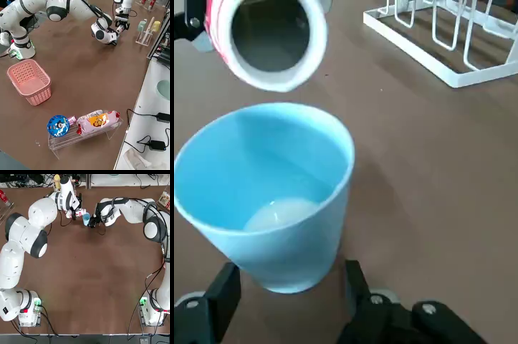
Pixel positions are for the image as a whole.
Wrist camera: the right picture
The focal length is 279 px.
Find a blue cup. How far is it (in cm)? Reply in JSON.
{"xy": [265, 186], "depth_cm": 16.5}
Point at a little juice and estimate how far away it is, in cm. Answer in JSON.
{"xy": [283, 213], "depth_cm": 17.1}
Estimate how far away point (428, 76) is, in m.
0.303
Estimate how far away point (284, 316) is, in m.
0.150
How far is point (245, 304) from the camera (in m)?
0.156
